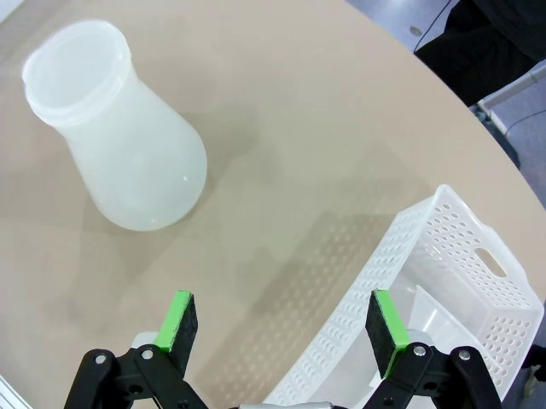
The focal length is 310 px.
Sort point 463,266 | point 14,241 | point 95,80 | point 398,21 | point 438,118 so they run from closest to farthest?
1. point 95,80
2. point 14,241
3. point 463,266
4. point 438,118
5. point 398,21

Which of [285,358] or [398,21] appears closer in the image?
[285,358]

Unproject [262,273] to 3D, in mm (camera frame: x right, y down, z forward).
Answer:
(-10, 55, 262)

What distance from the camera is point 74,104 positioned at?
0.311ft

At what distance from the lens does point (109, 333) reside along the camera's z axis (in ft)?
0.761

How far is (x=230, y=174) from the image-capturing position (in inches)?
10.54

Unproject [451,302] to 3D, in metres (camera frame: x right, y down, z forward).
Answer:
(0.194, 0.103, 0.289)

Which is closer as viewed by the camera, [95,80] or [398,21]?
[95,80]

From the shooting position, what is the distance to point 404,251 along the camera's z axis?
0.207 m

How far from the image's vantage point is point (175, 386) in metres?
0.075

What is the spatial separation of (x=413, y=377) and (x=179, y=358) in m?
0.080

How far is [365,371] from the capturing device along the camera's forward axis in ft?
0.866

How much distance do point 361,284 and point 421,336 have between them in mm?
156

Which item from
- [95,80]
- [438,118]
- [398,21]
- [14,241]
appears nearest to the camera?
[95,80]

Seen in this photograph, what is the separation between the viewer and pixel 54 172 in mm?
240

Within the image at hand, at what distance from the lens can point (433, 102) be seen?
1.039 feet

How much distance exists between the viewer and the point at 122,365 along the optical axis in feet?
0.280

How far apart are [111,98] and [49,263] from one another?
0.703ft

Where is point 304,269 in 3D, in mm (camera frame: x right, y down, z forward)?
(27, 54, 268)

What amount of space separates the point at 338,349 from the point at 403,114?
24.9 cm

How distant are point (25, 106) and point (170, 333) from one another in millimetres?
309

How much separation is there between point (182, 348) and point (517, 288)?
327 mm
